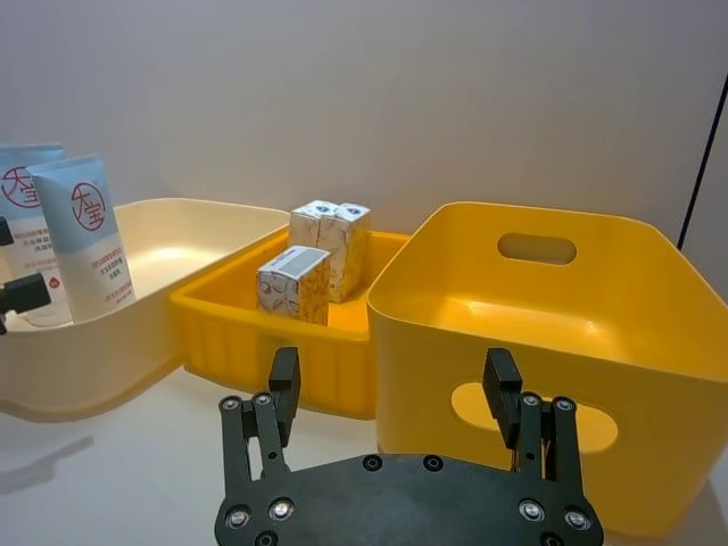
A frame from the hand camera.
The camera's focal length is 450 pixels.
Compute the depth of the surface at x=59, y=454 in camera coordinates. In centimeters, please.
29.8 cm.

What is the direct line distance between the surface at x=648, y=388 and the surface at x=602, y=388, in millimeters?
19 mm.

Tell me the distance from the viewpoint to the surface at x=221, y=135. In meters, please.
0.584 m.

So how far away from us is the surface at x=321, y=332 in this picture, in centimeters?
31.2 cm.

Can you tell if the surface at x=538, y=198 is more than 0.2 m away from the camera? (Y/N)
Y.

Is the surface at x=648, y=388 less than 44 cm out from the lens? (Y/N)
Y.

